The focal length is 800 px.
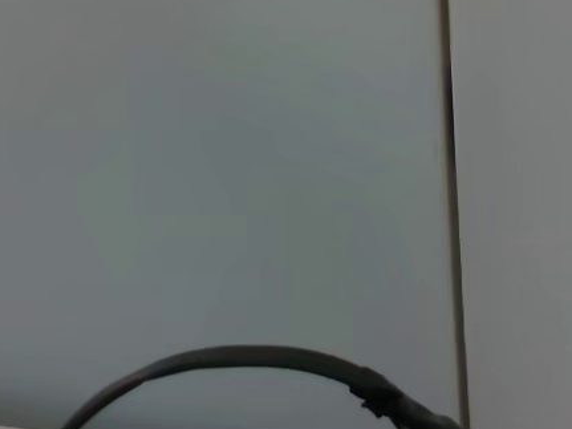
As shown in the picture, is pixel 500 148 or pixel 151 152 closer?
pixel 500 148

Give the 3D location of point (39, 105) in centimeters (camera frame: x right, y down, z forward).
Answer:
(-15.3, -6.8, 49.4)

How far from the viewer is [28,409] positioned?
1.813ft

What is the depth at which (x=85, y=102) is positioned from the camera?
479 mm

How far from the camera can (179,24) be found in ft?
1.44

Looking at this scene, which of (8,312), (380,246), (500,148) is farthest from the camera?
(8,312)

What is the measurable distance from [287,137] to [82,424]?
0.24 meters

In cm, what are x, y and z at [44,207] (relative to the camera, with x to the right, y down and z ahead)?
(-15.4, -0.4, 50.9)

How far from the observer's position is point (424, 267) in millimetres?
411

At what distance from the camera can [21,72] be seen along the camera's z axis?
0.49 metres

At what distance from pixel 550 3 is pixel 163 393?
12.33 inches

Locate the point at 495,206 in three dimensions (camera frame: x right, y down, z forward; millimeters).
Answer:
(99, -4, 386)

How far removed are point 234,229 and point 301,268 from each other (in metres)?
0.05

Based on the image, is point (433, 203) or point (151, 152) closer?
point (433, 203)

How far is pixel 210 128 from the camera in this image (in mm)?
446

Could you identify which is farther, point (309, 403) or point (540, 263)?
point (309, 403)

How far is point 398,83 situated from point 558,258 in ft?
0.36

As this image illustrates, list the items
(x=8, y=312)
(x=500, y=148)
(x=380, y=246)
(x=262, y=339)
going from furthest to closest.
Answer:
(x=8, y=312), (x=262, y=339), (x=380, y=246), (x=500, y=148)

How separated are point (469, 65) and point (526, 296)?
0.11 m

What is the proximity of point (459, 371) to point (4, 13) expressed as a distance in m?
0.34

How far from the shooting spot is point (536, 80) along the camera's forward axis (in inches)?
14.41

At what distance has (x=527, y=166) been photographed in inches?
14.81

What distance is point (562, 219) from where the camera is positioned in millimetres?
375
